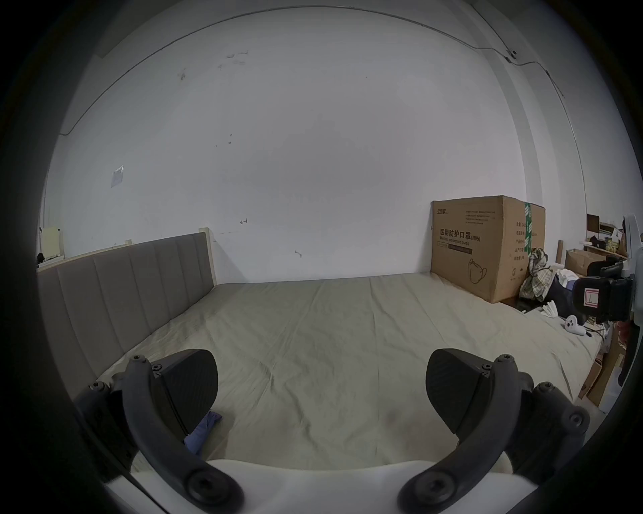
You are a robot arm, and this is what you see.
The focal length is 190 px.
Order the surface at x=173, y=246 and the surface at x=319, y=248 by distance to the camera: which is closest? the surface at x=173, y=246
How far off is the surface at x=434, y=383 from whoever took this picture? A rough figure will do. about 0.07m
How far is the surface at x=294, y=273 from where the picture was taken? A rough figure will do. about 1.20m
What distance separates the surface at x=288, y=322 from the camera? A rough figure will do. about 0.67m
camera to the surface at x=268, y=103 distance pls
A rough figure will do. about 0.95m
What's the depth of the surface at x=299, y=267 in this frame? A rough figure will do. about 1.19m
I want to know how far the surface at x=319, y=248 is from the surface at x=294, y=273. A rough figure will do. about 0.23m
